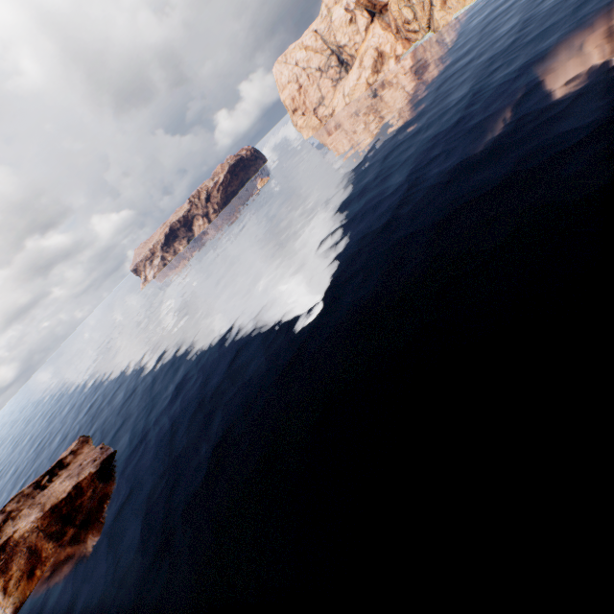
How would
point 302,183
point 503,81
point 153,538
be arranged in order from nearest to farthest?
1. point 153,538
2. point 503,81
3. point 302,183

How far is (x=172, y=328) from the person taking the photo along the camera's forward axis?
71438 millimetres

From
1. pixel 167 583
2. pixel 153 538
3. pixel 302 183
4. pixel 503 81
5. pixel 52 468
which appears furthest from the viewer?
pixel 302 183

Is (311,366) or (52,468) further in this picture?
(52,468)

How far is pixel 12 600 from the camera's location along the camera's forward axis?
115 ft

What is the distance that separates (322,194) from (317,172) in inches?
747

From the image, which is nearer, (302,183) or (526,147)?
(526,147)

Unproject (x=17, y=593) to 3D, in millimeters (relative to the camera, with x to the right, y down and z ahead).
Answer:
(-33212, 32882, 35250)

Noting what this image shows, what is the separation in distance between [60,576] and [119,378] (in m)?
45.6

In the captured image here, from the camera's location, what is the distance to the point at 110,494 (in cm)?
3838

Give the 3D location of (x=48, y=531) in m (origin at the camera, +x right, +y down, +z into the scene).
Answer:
(-31.95, 27.68, 37.94)

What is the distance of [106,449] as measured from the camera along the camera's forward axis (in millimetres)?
48062

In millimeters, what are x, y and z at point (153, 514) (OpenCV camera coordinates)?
(-15008, 20244, 29922)

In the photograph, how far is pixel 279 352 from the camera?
3384 centimetres

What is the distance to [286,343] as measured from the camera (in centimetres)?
3409

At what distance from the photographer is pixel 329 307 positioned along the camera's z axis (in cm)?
3309

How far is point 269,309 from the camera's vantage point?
43062 millimetres

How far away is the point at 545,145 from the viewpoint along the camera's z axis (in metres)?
27.2

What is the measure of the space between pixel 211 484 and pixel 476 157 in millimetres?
41993

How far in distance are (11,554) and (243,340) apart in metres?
36.8

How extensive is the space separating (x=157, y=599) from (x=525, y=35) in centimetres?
8014

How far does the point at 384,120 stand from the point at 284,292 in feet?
163
